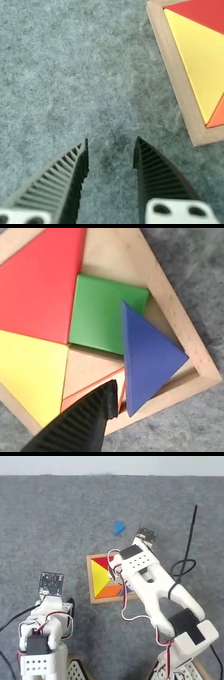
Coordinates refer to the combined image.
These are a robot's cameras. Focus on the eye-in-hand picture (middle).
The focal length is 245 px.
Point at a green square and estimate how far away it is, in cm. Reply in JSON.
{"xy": [103, 310], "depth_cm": 12.9}
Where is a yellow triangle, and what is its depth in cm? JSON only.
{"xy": [20, 373], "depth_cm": 15.2}
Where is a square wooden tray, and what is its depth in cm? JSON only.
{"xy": [176, 324], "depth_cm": 12.8}
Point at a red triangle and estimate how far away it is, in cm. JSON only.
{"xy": [30, 286], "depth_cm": 12.8}
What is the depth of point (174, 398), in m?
0.148
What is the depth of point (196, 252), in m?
0.119
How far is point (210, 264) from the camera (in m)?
0.120
